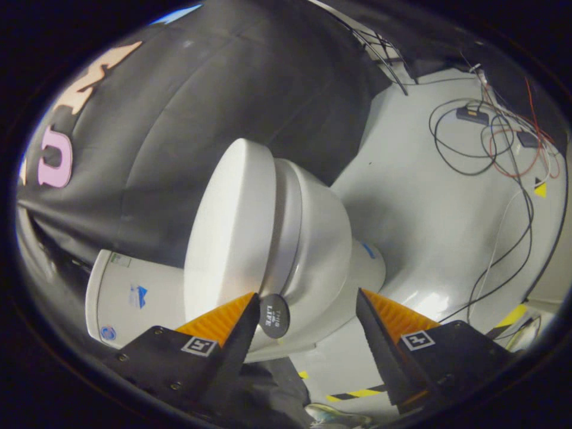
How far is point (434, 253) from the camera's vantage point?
0.993 feet

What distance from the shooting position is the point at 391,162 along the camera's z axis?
50.0cm

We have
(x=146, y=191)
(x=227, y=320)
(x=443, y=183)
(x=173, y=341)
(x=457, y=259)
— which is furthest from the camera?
(x=146, y=191)

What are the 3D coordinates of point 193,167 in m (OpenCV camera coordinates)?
(-0.300, -0.174, 0.568)

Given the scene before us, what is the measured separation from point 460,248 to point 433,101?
562 millimetres

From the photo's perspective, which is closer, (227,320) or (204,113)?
(227,320)

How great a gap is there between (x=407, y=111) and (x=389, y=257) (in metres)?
0.573

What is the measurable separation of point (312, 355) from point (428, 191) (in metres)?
0.592

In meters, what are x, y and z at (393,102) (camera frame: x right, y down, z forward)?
(0.409, -0.524, 0.570)

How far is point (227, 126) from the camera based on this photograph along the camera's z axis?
1.702ft

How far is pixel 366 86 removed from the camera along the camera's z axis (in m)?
0.581

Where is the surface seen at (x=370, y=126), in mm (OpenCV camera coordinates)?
(315, -395, 631)

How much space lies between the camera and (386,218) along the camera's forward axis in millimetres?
445

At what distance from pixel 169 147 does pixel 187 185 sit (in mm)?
166

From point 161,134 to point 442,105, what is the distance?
0.888 metres

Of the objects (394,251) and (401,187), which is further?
(401,187)

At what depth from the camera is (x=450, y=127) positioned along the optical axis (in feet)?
1.108

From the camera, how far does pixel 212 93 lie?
442mm

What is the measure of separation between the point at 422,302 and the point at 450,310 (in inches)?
2.58

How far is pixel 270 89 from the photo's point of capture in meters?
0.482

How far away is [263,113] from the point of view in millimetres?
531

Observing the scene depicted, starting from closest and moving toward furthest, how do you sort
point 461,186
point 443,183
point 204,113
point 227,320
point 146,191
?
point 227,320
point 461,186
point 443,183
point 204,113
point 146,191

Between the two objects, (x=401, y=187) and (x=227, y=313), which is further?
(x=401, y=187)
